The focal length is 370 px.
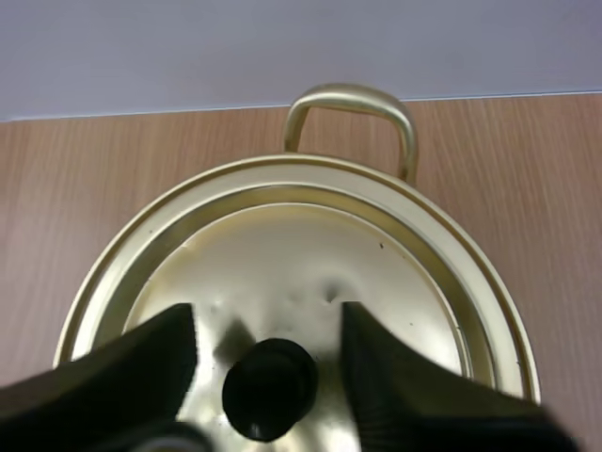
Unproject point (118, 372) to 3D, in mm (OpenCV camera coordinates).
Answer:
(-39, 30, 74)

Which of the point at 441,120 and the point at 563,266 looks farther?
the point at 441,120

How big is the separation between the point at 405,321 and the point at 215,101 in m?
0.177

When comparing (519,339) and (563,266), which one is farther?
(563,266)

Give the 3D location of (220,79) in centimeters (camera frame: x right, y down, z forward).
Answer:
(-5.5, -9.2, 22.9)

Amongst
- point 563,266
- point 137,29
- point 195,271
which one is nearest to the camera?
point 195,271

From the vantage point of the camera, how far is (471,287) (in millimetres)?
126

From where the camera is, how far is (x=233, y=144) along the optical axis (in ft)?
0.751

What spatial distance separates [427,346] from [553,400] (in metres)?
0.104

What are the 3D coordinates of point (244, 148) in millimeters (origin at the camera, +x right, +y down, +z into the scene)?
(-40, -48, 227)

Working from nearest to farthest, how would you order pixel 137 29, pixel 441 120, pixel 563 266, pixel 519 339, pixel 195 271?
pixel 519 339, pixel 195 271, pixel 563 266, pixel 441 120, pixel 137 29

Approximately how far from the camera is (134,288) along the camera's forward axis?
0.477 ft

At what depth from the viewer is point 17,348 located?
0.222 meters

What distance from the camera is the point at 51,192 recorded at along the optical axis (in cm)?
24.1

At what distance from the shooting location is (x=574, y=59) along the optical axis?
0.202 metres

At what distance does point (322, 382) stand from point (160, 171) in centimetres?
17.3

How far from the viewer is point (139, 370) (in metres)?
0.083

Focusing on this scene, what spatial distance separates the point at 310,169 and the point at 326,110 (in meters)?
0.098

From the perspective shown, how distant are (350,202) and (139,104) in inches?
6.91

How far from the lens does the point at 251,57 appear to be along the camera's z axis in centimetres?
22.7

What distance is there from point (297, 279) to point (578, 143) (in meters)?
0.181

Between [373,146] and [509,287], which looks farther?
[373,146]

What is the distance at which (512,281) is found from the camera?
0.192 m
